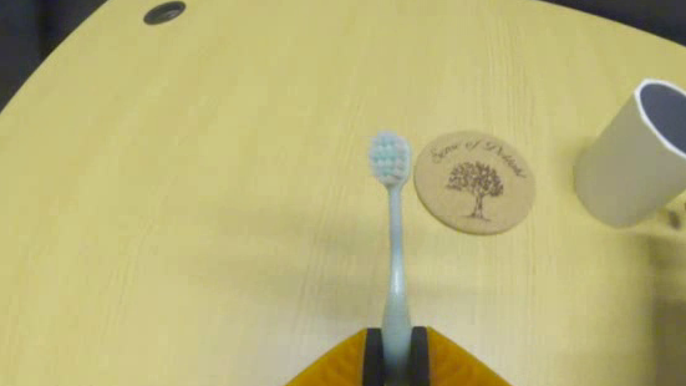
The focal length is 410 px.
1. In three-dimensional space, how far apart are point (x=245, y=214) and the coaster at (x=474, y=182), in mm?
146 mm
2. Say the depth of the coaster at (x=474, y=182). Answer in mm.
246 mm
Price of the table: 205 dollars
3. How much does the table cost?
205 dollars
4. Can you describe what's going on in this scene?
A gripper with orange and black fingers is at the bottom of the view, around the handle of a pale blue toothbrush. On the light wood-look table there is also a round coaster with a tree design and a white cup, and a dark round fitting sits near the table's edge.
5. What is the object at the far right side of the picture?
It is a white cup or mug with a dark interior.
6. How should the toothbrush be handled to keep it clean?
Hold it by the handle and keep the bristles from touching the table or the gripper.
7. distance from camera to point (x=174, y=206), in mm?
230 mm
